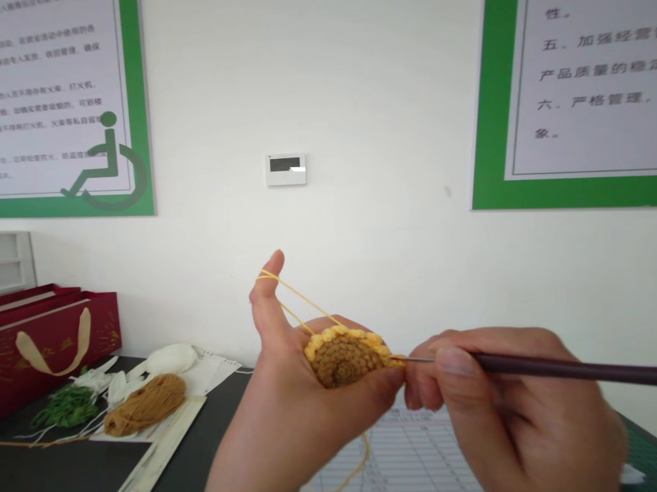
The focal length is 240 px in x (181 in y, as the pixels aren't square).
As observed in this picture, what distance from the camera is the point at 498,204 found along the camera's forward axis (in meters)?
0.507

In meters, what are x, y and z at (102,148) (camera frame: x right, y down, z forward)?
(-0.523, -0.301, 0.447)

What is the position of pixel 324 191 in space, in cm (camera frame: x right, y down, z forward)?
(-1.3, -15.2, 49.6)

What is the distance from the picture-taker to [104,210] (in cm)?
49.6

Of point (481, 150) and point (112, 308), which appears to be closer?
point (481, 150)

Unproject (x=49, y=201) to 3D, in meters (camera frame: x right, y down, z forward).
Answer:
(-0.716, -0.150, 0.484)

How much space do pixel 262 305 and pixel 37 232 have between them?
82.7cm

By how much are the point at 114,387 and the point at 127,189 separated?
1.833 feet

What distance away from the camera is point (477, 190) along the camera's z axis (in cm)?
50.0

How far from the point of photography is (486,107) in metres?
0.463

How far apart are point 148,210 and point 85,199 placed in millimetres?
173

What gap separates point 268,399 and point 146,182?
0.602 metres

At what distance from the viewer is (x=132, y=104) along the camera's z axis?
1.389 ft

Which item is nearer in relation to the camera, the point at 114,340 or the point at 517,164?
the point at 517,164

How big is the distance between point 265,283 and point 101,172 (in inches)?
24.83

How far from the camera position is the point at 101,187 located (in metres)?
0.470

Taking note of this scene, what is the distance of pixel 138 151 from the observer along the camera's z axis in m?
0.454

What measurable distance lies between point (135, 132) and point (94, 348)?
69.4 cm

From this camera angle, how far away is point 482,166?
0.489m

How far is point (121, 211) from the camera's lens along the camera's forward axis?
0.495 meters
